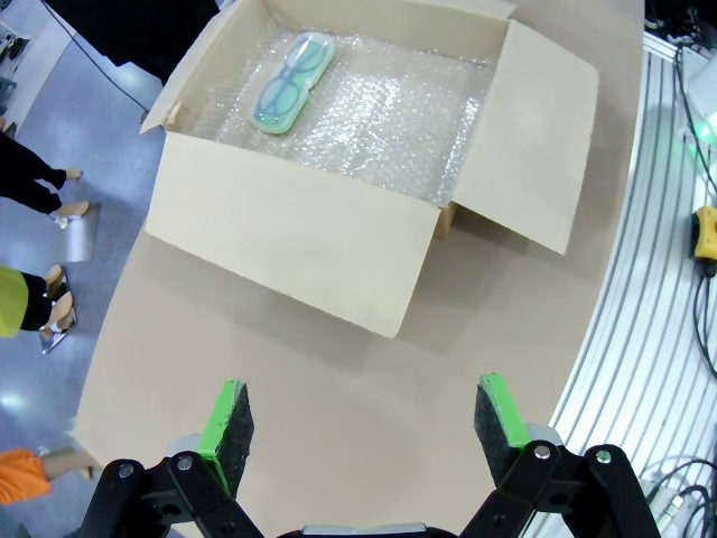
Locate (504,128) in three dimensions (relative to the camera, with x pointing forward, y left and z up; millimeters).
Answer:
(348, -137, 138)

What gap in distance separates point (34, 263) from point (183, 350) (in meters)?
2.096

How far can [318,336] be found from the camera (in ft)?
1.478

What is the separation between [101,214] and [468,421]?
198.4cm

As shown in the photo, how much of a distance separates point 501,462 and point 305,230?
0.314 meters

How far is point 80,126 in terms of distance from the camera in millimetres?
1956

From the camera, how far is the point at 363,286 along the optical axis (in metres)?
0.374

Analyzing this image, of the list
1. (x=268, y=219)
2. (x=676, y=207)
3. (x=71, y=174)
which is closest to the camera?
(x=268, y=219)

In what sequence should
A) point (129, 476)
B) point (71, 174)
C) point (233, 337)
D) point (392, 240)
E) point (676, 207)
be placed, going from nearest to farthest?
1. point (129, 476)
2. point (392, 240)
3. point (233, 337)
4. point (676, 207)
5. point (71, 174)

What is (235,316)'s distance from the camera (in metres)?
0.476

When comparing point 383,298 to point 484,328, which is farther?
point 484,328

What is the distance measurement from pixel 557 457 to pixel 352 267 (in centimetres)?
29.9

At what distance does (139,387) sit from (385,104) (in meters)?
0.498

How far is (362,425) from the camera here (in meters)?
0.422

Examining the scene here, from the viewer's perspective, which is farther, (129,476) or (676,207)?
(676,207)

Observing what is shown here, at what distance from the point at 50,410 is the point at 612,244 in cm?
234.0

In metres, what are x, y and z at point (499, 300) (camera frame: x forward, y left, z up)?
(0.418, -0.151, -0.028)

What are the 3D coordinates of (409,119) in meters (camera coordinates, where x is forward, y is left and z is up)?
(0.471, -0.063, 0.191)

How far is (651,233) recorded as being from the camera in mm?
521

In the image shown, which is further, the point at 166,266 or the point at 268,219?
the point at 166,266

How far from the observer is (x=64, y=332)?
161.4 cm

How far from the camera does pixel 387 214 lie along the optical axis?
36.1 centimetres

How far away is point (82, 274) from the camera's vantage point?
1.683m
